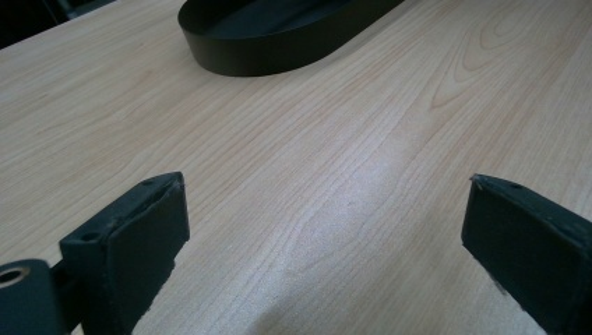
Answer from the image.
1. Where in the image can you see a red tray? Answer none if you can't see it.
none
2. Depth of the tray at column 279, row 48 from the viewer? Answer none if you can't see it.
about 216 millimetres
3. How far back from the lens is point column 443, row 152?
about 159 millimetres
